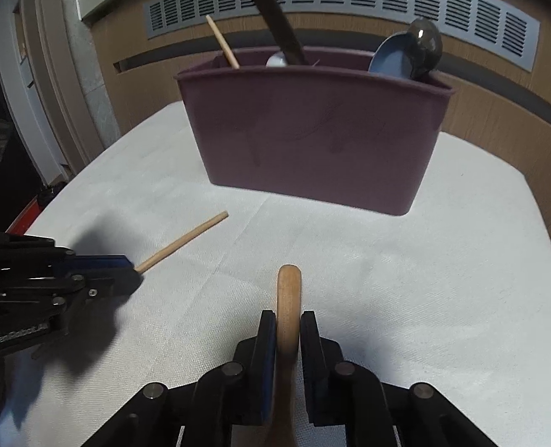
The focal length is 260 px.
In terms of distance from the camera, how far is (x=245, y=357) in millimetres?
84

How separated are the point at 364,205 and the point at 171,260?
0.145 meters

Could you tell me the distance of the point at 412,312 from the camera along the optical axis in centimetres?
12.8

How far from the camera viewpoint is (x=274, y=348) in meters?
0.093

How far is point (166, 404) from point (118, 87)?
636 millimetres

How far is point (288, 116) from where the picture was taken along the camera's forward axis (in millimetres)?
152

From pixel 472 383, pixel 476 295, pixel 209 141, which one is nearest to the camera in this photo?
pixel 472 383

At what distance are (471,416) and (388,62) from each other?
238 millimetres

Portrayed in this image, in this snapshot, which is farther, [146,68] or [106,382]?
[146,68]

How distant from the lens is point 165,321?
0.452 ft

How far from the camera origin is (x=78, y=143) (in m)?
0.455

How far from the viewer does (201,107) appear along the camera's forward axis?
0.545 feet

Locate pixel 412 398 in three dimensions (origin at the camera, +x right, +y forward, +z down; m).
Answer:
(0.041, 0.056, 0.051)

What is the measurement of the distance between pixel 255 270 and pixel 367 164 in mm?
99

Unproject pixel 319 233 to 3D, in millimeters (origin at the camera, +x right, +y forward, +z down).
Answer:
(30, 176, 7)

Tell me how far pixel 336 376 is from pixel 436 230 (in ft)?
0.496

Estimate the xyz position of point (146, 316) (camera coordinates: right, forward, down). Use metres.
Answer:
(-0.082, 0.140, 0.056)

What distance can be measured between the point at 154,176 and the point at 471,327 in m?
0.300

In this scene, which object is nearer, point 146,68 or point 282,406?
point 282,406

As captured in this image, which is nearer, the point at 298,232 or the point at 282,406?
the point at 282,406

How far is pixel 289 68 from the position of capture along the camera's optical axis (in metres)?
0.128

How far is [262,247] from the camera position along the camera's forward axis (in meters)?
0.171

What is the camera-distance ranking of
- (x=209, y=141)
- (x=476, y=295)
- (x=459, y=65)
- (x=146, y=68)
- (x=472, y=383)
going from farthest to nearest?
(x=146, y=68)
(x=459, y=65)
(x=209, y=141)
(x=476, y=295)
(x=472, y=383)
